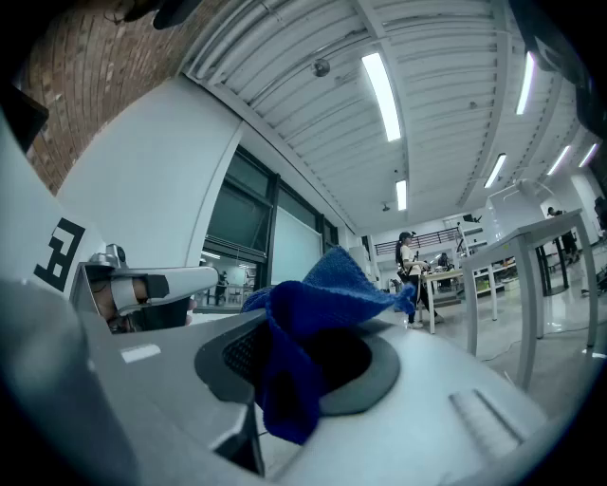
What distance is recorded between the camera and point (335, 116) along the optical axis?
1576mm

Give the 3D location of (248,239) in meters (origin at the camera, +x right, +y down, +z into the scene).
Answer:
(-0.668, 0.003, 1.740)

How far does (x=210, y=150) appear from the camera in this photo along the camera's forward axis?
3.647 ft

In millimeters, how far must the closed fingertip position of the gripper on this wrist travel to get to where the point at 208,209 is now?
1206

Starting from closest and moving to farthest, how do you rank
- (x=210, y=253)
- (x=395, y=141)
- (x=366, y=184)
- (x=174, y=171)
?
1. (x=174, y=171)
2. (x=210, y=253)
3. (x=395, y=141)
4. (x=366, y=184)

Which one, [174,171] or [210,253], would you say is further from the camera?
[210,253]

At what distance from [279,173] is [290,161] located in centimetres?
29.9

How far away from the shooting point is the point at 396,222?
421.1 centimetres

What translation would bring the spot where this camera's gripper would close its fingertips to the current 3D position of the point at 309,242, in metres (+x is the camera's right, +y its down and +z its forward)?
(0.173, 0.009, 2.762)

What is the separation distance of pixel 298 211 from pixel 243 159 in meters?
1.403

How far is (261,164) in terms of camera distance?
2.107 metres

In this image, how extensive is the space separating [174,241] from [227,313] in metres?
0.851

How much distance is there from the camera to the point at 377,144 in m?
1.915

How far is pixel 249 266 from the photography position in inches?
65.97

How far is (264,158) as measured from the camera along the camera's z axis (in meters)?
2.025

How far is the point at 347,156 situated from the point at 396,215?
2.752m

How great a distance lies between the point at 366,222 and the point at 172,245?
4639 mm

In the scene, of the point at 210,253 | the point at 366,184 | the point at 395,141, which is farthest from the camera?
the point at 366,184

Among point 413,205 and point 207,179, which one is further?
point 413,205

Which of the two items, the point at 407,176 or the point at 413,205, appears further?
the point at 413,205

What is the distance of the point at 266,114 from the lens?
5.120 ft

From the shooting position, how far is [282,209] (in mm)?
2402

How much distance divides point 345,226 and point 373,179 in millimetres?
1637

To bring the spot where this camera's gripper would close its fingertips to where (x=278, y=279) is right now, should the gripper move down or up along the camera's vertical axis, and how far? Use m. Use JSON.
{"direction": "down", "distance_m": 0.519}

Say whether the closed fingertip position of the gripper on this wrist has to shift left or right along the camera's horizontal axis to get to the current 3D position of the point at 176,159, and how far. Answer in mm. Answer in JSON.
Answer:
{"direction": "left", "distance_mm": 1006}

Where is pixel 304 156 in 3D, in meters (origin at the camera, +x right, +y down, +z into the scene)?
(0.061, -1.415, 2.245)

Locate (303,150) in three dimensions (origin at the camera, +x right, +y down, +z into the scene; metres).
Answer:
(0.043, -1.457, 2.138)
